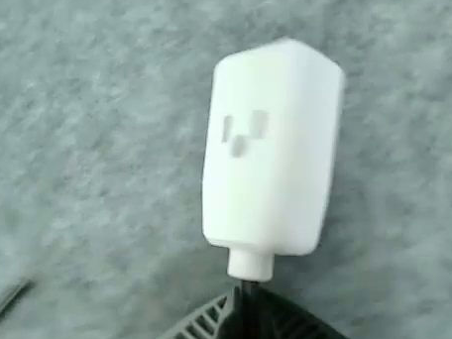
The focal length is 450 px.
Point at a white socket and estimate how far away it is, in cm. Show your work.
Location: (269, 151)
Edge pixels: (256, 281), (283, 40)
Size in pixels = √((283 − 256)² + (281 − 40)²) = 243 px
Physical size ≈ 5.7 cm
Distance from the camera = focal length × physical size / size in pixels = 450 × 5.7 / 243 = 10.6 cm
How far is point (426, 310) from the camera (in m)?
0.111
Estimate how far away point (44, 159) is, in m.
0.142
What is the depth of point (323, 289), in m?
0.117
